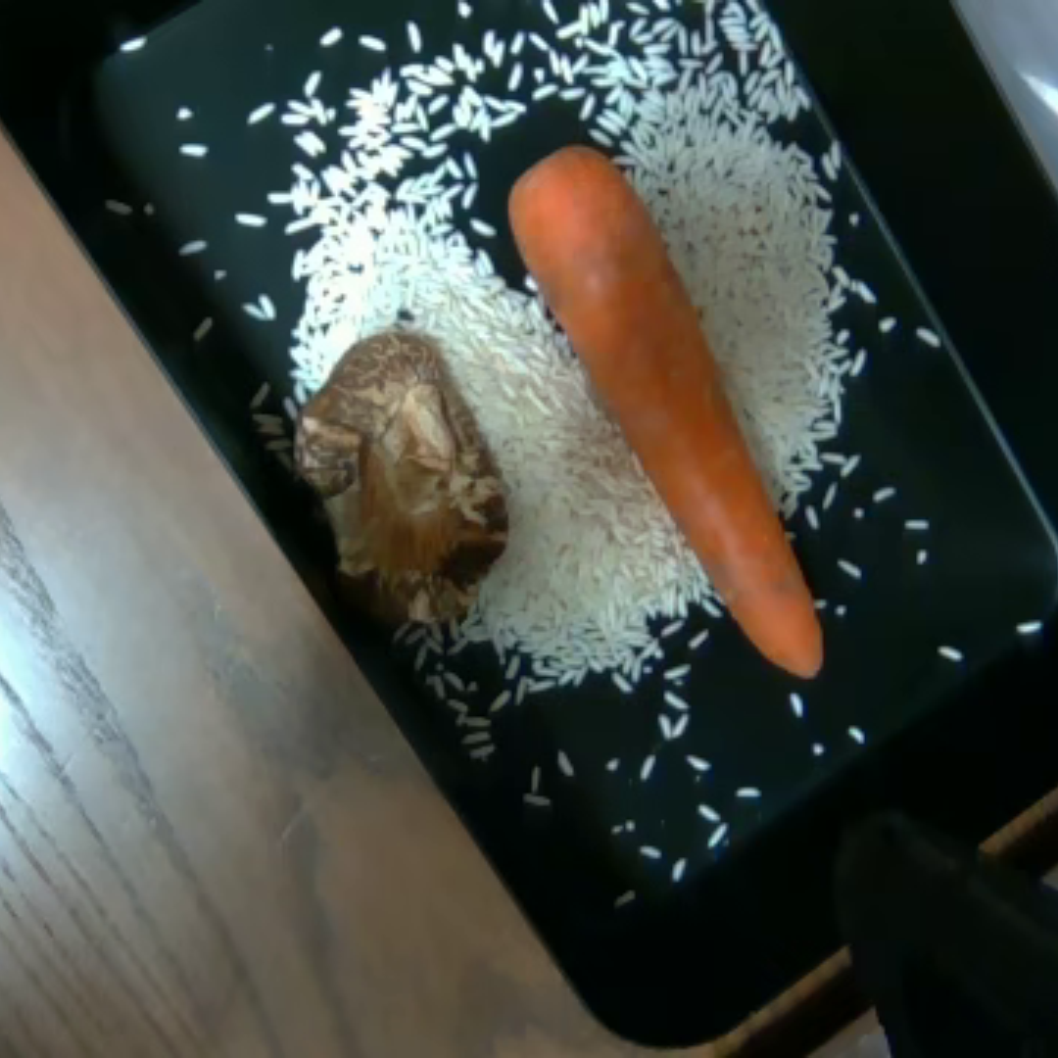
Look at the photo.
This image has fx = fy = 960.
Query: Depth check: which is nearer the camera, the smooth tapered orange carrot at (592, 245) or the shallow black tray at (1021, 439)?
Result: The smooth tapered orange carrot.
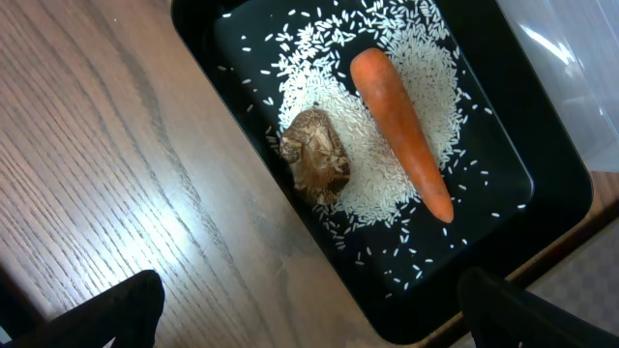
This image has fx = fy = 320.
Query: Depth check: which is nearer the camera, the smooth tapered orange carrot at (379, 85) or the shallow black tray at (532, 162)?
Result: The smooth tapered orange carrot.
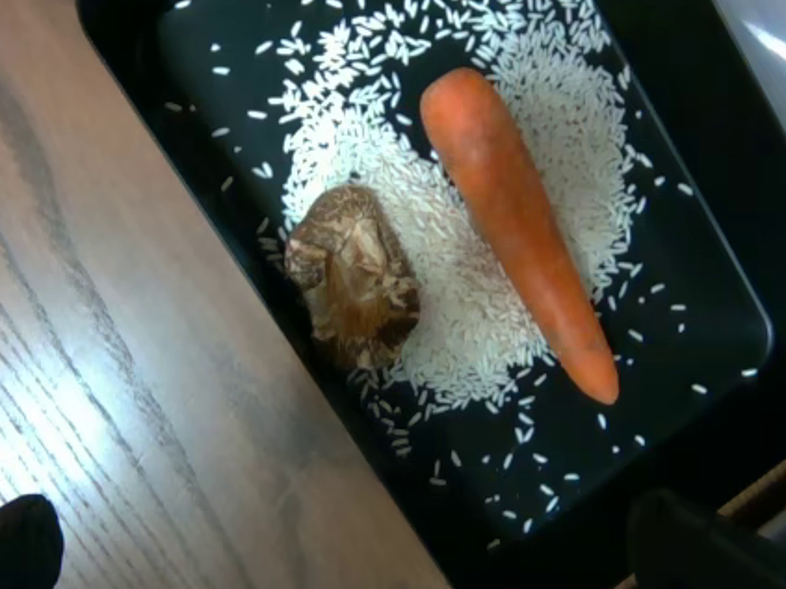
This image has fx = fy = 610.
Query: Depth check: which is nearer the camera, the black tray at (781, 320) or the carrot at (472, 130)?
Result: The carrot.
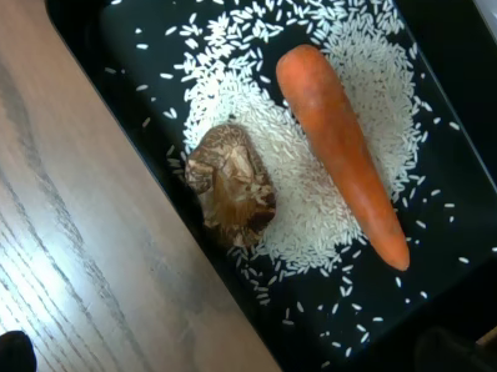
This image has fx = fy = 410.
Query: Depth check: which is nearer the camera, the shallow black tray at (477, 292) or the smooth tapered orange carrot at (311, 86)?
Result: The smooth tapered orange carrot.
